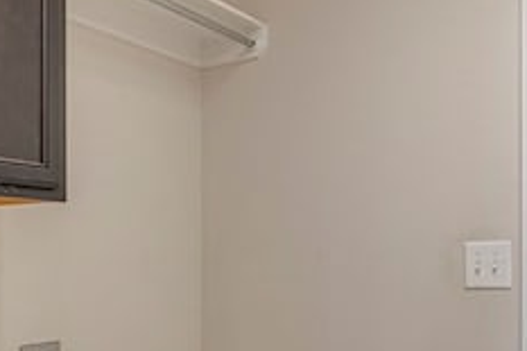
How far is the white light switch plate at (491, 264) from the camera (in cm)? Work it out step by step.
Edges: (488, 240), (488, 290)
Actual span: about 13.4 cm
Span in pixels = 290 - 240 = 50 px
Focal length: about 670 px
Distance = focal length * actual span / span in pixels = 670 * 13.4 / 50 = 179.6 cm
